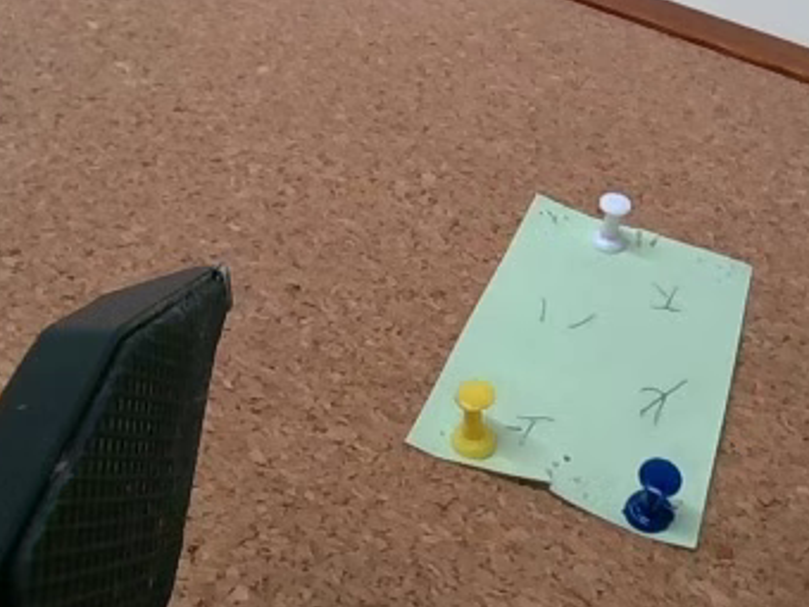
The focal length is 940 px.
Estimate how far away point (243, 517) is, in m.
0.147
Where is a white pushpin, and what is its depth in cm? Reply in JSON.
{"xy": [615, 208], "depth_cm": 19.9}
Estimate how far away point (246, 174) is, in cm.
21.4
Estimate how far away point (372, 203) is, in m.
0.211
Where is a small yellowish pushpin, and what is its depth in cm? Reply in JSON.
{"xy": [472, 436], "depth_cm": 16.0}
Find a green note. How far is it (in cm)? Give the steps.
Position in the image: (605, 351)
Opposite edges: (473, 314), (724, 412)
Apparent span = √((724 − 473)² + (412 − 314)²) = 269 px
Real span ≈ 5.1 cm
Distance from the camera = focal length × real span ÷ apparent span = 940 × 5.1 ÷ 269 = 17.8 cm
